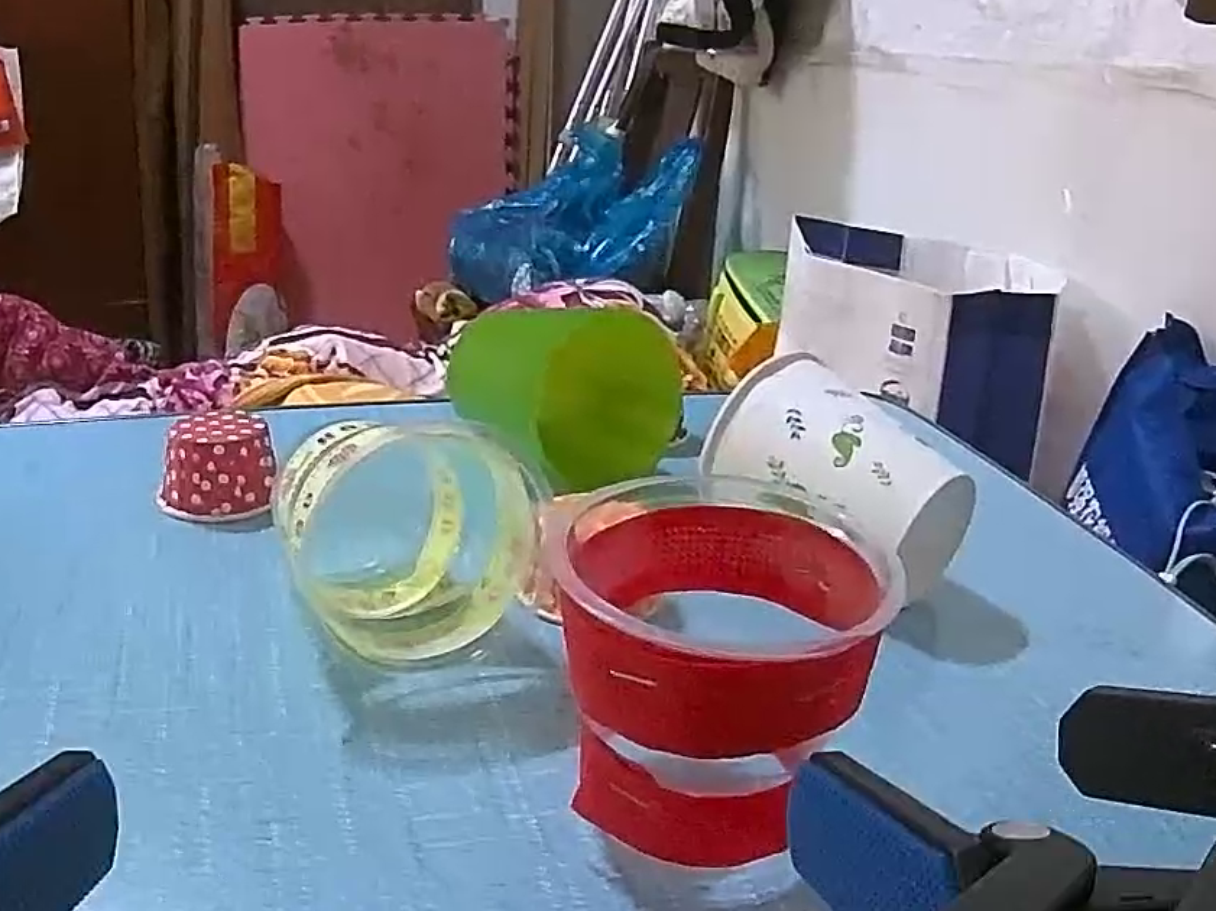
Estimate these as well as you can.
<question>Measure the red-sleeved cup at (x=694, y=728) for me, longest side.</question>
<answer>8.6 centimeters.</answer>
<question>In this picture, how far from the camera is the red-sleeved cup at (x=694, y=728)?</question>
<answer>19.7 centimeters.</answer>
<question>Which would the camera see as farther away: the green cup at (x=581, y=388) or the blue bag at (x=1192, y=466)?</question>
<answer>The blue bag.</answer>
